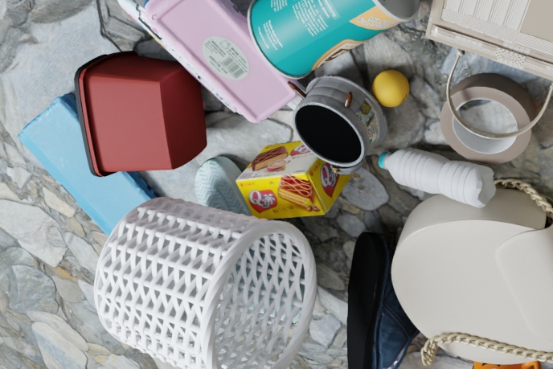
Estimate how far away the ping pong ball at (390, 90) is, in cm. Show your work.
Edges: (390, 69), (390, 107)
Physical size ≈ 4.2 cm
Apparent size = 107 − 69 = 38 px
Focal length ≈ 740 px
Distance = focal length × physical size ÷ apparent size = 740 × 4.2 ÷ 38 = 81.8 cm
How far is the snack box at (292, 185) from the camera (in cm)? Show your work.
Edges: (236, 179), (350, 179)
Physical size ≈ 13.7 cm
Apparent size = 350 − 236 = 114 px
Distance = focal length × physical size ÷ apparent size = 740 × 13.7 ÷ 114 = 88.9 cm
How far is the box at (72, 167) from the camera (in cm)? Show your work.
Edges: (43, 111), (128, 212)
Physical size ≈ 19.5 cm
Apparent size = √((128 − 43)² + (212 − 111)²) = 132 px
Distance = focal length × physical size ÷ apparent size = 740 × 19.5 ÷ 132 = 109.3 cm
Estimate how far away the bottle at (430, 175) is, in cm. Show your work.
Edges: (379, 156), (495, 191)
Physical size ≈ 13.3 cm
Apparent size = √((495 − 379)² + (191 − 156)²) = 121 px
Distance = focal length × physical size ÷ apparent size = 740 × 13.3 ÷ 121 = 81.3 cm
